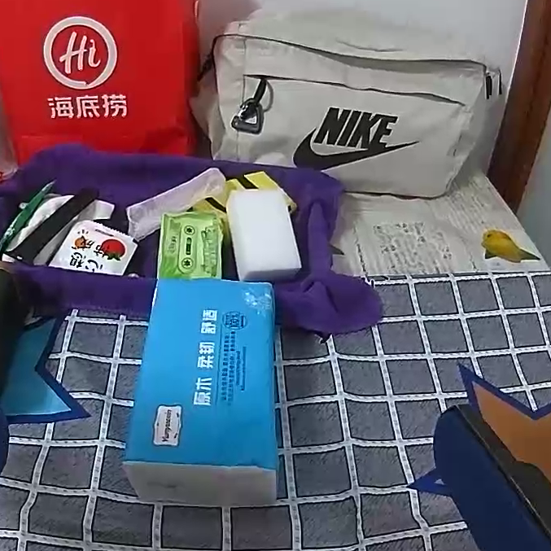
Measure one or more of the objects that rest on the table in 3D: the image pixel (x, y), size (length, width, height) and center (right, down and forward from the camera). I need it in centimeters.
- blue tissue pack: [202, 431], [15.0, 8.4, 5.8], [-4.5, 7.7, 32.6] cm

